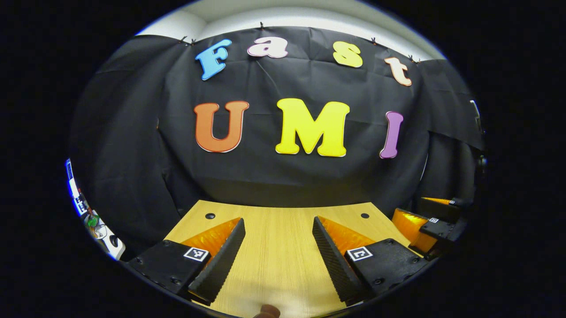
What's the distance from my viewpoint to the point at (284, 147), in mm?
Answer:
329 millimetres
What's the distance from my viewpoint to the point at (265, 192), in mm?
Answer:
361 millimetres
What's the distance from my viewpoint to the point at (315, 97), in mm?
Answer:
296 millimetres
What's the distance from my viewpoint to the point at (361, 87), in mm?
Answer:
283 millimetres
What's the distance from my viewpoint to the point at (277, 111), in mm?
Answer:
313 millimetres
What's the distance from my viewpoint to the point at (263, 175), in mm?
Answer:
350 millimetres
